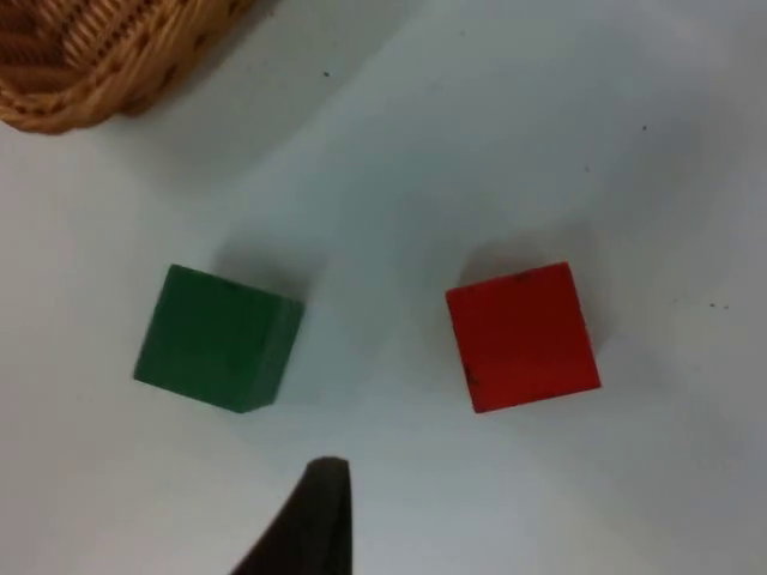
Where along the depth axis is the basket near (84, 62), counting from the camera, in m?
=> 0.348 metres
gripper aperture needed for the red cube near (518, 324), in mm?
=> 47 millimetres
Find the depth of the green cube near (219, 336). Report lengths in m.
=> 0.293 metres
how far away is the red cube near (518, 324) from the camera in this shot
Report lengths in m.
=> 0.278 metres
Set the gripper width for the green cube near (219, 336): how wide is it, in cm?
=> 6.1 centimetres
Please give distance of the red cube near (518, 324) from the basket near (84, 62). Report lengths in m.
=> 0.238 metres
